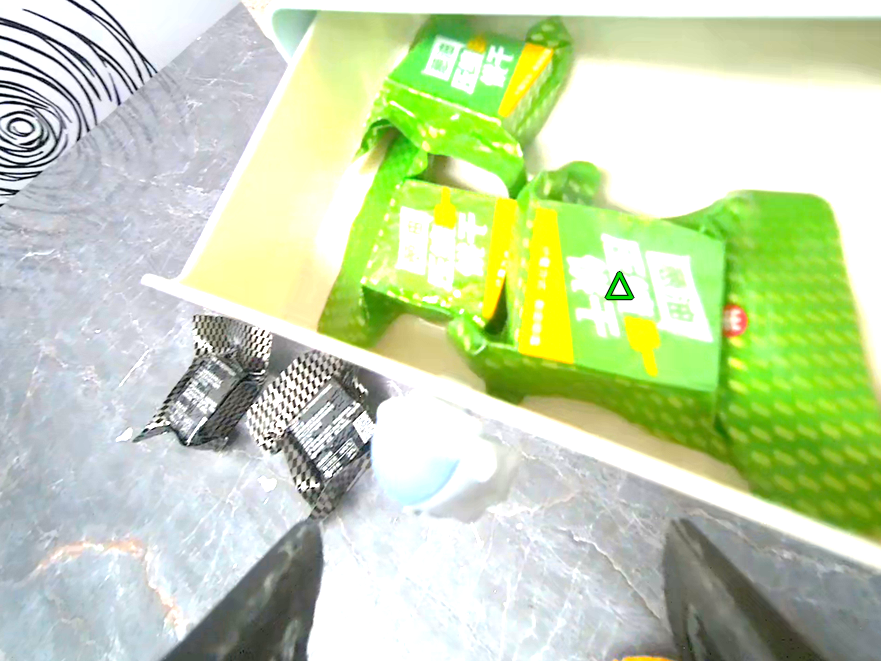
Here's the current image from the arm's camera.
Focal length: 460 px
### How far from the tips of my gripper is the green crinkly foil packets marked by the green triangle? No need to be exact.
Approx. 55 mm.

